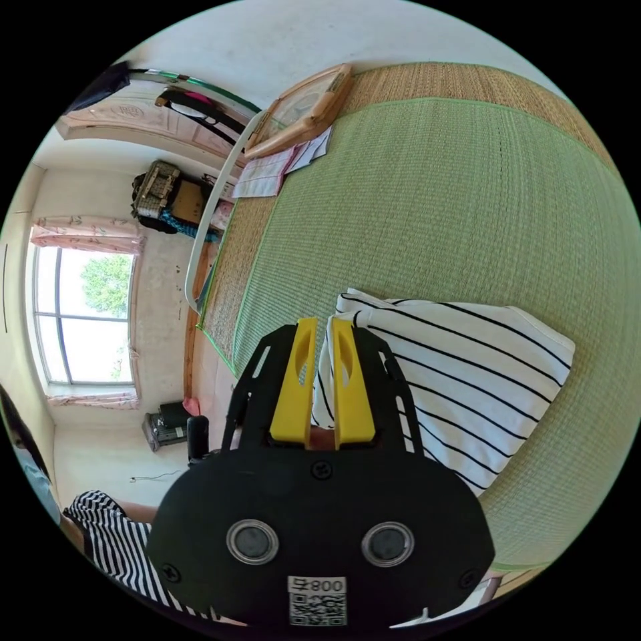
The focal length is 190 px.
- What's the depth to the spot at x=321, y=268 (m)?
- 0.311 meters
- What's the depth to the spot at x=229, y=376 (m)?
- 1.814 meters
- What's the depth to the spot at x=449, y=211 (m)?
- 0.182 meters
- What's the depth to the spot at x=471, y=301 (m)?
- 0.173 meters
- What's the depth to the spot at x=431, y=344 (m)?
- 0.188 meters
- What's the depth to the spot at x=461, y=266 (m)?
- 0.180 meters
